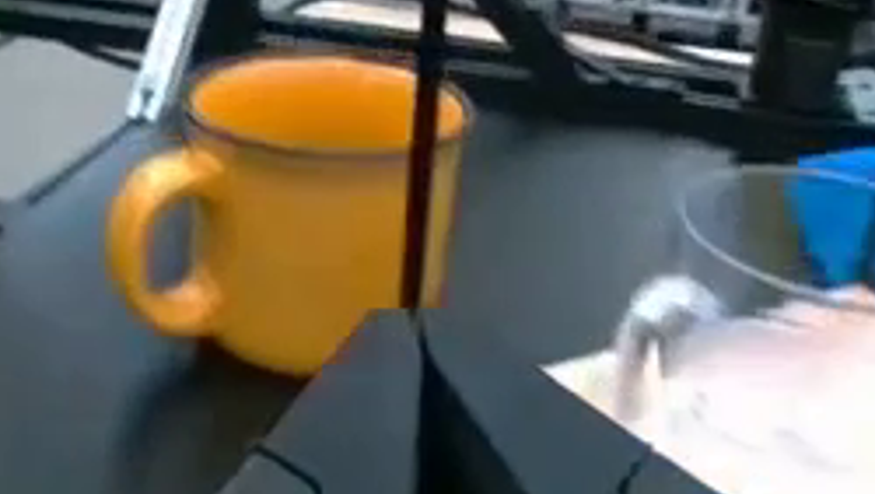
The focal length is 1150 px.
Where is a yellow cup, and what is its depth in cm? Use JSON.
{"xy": [288, 169], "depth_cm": 38.0}
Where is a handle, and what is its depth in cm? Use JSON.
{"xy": [180, 176], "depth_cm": 38.8}
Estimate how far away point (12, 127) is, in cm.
254.6
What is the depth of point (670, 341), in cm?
25.0
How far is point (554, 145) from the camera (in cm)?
62.8
